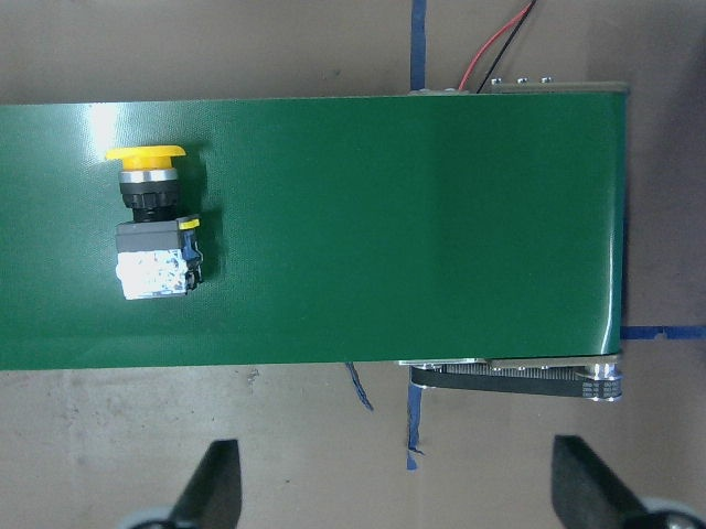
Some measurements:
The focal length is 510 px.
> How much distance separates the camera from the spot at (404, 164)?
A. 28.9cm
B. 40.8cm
A
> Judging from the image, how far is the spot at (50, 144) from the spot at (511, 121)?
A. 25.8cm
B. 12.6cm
A
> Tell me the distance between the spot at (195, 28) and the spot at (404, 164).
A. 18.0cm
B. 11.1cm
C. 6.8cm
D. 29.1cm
A
